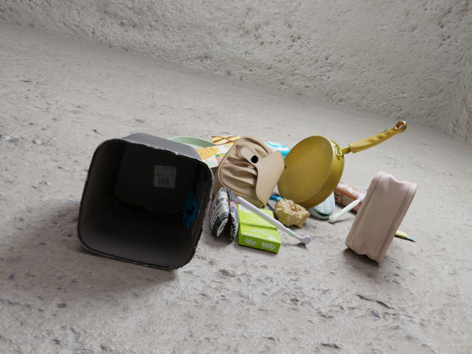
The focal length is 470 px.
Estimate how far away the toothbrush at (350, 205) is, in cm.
124.0
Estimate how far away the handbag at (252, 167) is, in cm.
114.0
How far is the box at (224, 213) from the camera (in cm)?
99.1
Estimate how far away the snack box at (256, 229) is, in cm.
100.9
